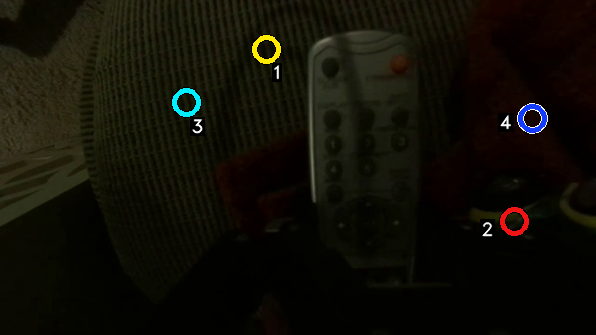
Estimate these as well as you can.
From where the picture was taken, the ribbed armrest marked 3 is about 8.0 inches away.
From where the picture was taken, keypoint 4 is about 5.9 inches away.
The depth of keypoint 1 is 7.8 inches.
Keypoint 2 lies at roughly 5.2 inches from the camera.
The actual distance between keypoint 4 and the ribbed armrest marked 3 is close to 7.0 inches.
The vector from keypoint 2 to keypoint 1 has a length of 6.0 inches.
